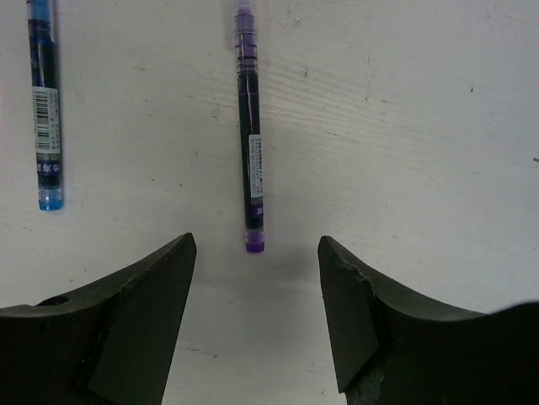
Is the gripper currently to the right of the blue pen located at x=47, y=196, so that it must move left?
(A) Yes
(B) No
(A)

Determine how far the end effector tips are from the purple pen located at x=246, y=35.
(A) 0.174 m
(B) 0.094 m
(B)

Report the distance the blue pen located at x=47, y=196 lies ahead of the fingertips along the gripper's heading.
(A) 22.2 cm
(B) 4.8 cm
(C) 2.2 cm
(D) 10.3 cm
(C)

